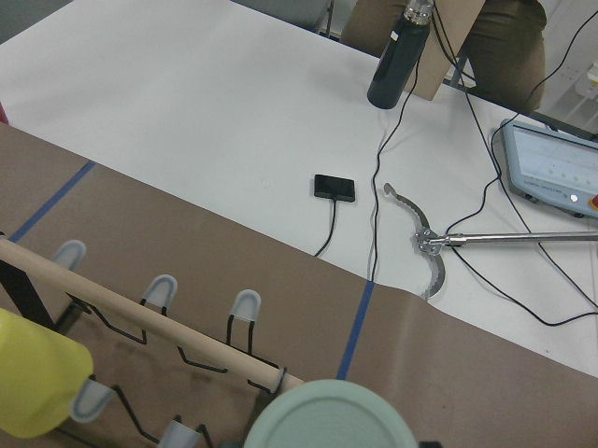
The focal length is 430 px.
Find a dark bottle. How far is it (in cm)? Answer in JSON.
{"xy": [397, 56], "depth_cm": 85.7}
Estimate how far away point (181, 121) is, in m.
0.80
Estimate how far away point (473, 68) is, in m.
1.14
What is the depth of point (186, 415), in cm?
41.7
